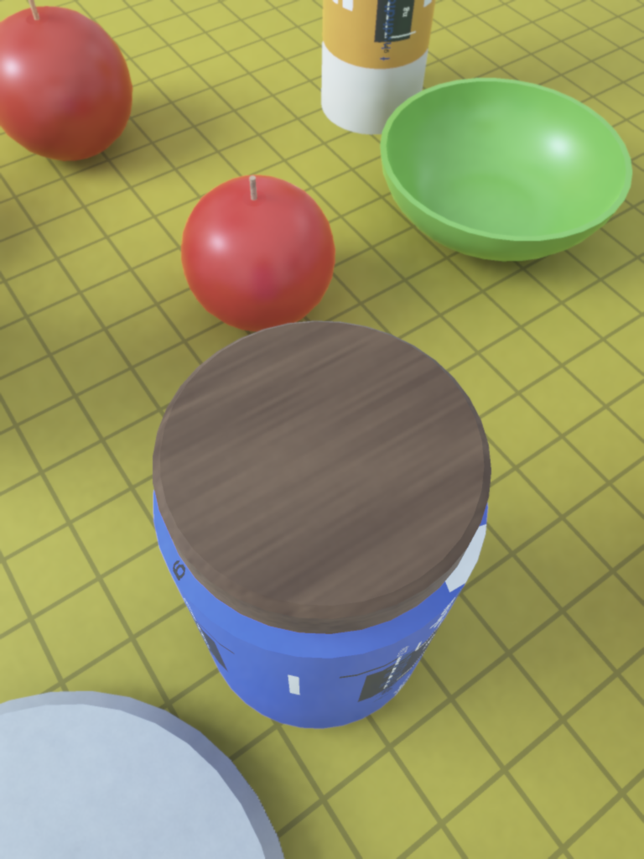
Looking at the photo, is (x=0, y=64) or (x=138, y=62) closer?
(x=0, y=64)

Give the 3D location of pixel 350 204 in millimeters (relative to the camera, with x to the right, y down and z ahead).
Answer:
(16, -123, 376)

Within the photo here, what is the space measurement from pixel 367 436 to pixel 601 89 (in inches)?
15.47

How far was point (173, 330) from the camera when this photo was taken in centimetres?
32.9

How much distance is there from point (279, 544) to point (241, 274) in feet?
0.554

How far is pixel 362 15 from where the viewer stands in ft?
1.151

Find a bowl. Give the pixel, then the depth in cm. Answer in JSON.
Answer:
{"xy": [503, 168], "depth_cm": 38.7}

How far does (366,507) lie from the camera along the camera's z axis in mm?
143

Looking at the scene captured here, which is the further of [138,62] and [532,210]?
[138,62]

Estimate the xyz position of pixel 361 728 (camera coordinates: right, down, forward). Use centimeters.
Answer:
(1.4, 10.4, 23.9)

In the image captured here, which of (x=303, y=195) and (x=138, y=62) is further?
(x=138, y=62)

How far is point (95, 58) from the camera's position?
34.3 centimetres

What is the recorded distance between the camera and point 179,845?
205 millimetres

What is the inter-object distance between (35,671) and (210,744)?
72 mm

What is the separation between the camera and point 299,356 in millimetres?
162

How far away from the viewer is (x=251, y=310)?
29.2cm

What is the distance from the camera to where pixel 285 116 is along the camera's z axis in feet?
1.361

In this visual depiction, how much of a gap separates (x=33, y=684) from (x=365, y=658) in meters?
0.150
